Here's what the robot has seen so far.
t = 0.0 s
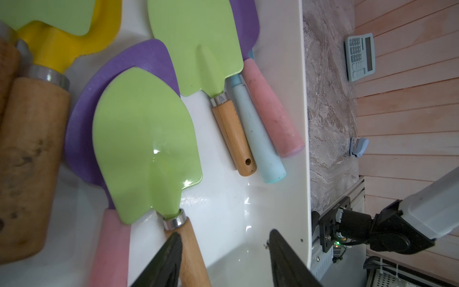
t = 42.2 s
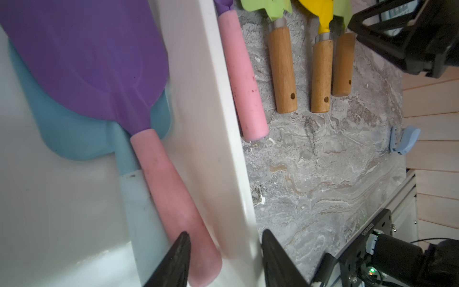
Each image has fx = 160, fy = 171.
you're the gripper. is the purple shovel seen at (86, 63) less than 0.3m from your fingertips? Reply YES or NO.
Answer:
YES
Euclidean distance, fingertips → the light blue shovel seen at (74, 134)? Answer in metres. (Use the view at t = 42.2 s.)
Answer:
0.106m
